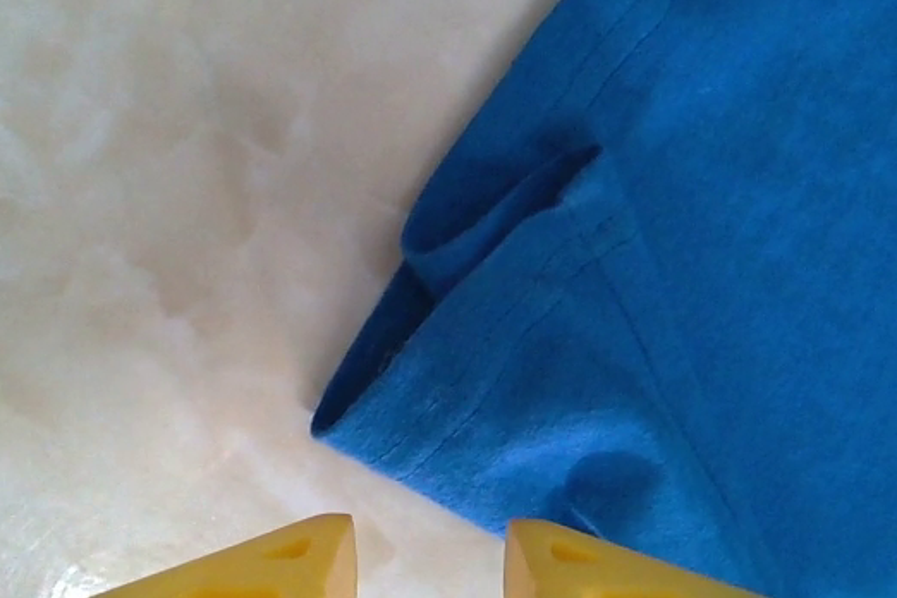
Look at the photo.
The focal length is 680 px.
<question>I'm aiming for the blue cloth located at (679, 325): left or right from here?</question>
<answer>Right, I think.</answer>
